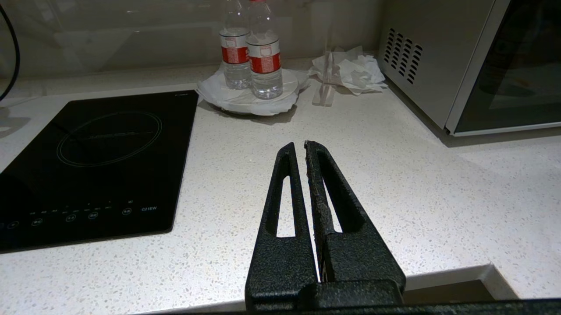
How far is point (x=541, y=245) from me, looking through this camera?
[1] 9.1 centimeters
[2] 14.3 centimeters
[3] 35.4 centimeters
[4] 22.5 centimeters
3

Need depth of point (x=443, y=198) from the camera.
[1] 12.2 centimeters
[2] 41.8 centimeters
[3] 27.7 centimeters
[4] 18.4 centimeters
2

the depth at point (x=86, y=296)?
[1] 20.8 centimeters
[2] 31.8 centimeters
2

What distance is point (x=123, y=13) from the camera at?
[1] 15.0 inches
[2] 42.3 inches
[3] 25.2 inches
3

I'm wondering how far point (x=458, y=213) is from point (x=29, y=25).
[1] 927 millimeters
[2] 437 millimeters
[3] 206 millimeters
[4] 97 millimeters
1

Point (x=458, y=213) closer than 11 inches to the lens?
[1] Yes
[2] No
2

